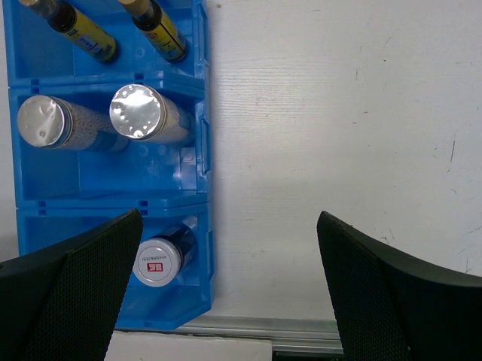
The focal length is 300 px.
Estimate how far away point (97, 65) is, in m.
0.46
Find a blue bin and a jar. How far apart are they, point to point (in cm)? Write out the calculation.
Blue bin: at (164, 307), depth ≈ 39.4 cm
Jar: at (50, 122), depth ≈ 31.5 cm
Gap in the image plane ≈ 25.5 cm
Depth gap = 39.4 - 31.5 = 7.9 cm
Total distance = sqrt(gap in the image plane^2 + depth gap^2) = sqrt(25.5^2 + 7.9^2) = 26.7 cm
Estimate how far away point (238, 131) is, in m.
0.45
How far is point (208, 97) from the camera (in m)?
0.41
